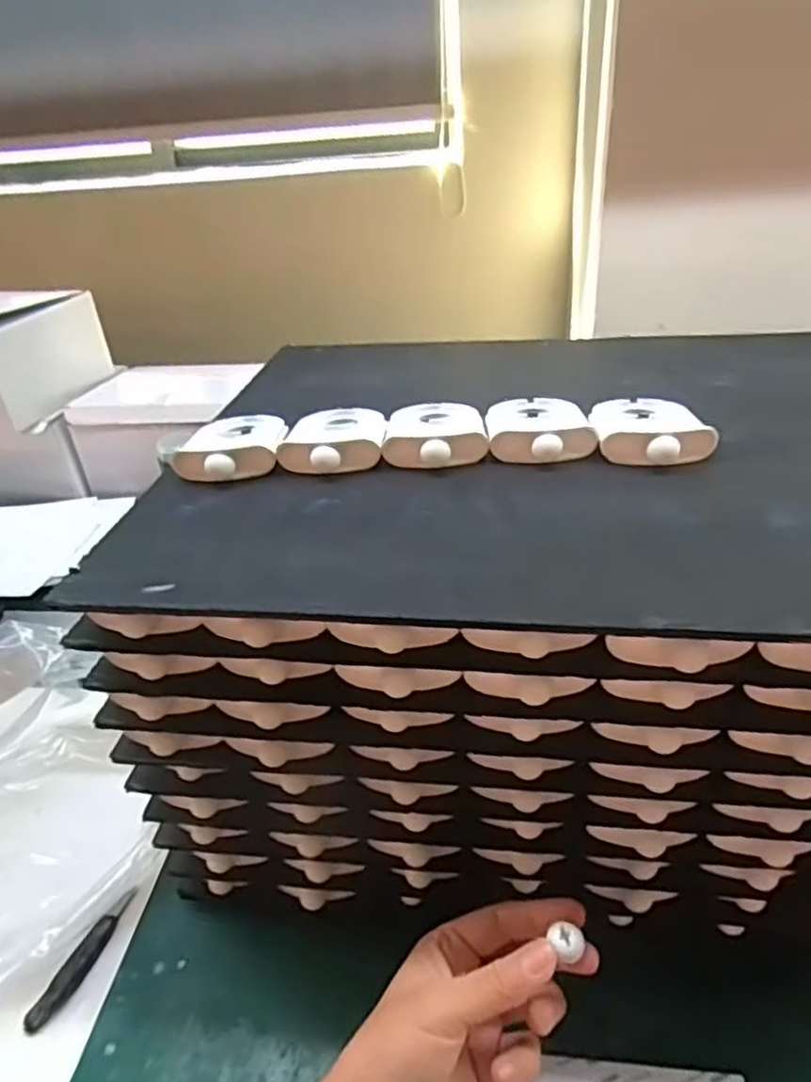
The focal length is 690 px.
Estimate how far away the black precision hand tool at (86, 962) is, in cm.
41.0
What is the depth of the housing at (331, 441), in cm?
41.5
